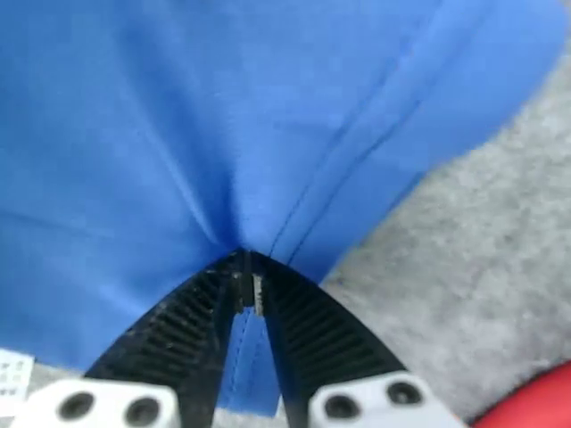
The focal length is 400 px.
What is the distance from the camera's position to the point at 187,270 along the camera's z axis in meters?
0.126

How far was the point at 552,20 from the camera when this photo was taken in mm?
86

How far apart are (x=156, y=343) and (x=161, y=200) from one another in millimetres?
42

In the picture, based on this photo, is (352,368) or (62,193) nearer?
(352,368)

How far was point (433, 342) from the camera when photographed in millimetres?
138

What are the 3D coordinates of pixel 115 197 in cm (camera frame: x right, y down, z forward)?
(-4.6, -0.3, 11.4)

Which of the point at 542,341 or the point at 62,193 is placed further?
the point at 542,341

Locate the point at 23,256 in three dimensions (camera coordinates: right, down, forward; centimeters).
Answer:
(-8.0, 1.5, 12.7)

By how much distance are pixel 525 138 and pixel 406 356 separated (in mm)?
83

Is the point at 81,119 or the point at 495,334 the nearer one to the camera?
the point at 81,119

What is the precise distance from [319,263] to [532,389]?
0.090 meters

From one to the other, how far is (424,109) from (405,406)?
2.54 inches

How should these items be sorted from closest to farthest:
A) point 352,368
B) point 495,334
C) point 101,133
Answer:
point 352,368, point 101,133, point 495,334

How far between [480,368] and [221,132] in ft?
0.397

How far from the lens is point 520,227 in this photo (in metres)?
0.114

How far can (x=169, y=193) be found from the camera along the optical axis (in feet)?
0.372

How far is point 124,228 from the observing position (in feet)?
0.393

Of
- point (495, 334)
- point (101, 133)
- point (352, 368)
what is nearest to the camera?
point (352, 368)

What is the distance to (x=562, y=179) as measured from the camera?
105 mm

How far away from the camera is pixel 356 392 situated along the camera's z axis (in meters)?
0.076

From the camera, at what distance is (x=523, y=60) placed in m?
0.091

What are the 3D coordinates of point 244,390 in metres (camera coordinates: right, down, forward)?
(-0.013, 0.067, 0.149)

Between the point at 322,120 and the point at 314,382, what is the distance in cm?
5.9
